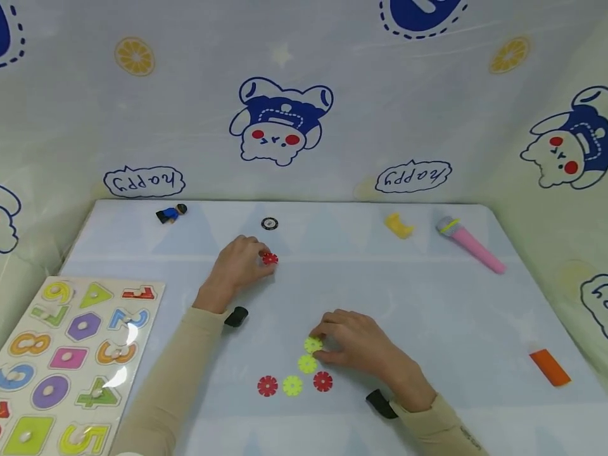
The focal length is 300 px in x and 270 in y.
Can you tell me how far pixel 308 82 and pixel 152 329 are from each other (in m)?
0.56

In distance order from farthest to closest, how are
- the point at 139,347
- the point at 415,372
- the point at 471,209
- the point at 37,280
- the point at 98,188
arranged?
the point at 471,209
the point at 98,188
the point at 37,280
the point at 139,347
the point at 415,372

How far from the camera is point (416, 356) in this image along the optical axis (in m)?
0.54

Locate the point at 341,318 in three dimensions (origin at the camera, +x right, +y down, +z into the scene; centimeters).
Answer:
(6.1, 16.6, 49.3)

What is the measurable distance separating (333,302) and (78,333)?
1.476ft

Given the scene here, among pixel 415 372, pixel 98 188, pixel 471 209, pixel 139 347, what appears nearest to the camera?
pixel 415 372

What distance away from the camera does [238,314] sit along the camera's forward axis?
51.6 centimetres

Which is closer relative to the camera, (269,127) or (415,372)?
(415,372)

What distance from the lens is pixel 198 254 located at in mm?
617

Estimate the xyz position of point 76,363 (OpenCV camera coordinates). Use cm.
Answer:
(-36.4, 24.0, 46.1)

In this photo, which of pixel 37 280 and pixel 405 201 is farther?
pixel 405 201

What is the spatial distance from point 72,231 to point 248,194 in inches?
15.50

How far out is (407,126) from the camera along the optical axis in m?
0.62

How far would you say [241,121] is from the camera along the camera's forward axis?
575 mm

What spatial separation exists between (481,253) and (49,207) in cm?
92.8

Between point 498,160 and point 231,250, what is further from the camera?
point 498,160

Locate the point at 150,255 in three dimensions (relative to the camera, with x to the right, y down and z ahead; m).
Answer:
(-0.316, 0.062, 0.600)

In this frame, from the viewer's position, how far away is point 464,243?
70.5 centimetres

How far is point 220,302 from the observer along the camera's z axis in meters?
0.47

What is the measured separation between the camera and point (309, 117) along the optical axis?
0.58 metres

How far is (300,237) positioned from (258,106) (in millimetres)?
311

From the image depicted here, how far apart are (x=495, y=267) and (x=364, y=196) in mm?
340

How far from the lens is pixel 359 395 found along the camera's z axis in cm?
48.1
